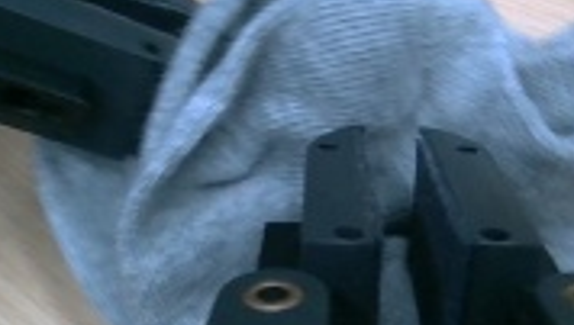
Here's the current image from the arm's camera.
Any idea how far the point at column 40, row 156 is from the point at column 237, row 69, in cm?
3.7 cm

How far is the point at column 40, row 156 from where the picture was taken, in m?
0.109 m

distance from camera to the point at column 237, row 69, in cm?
9.2 cm

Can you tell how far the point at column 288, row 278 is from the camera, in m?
0.069 m

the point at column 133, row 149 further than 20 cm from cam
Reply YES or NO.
NO

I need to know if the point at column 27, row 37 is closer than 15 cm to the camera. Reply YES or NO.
YES

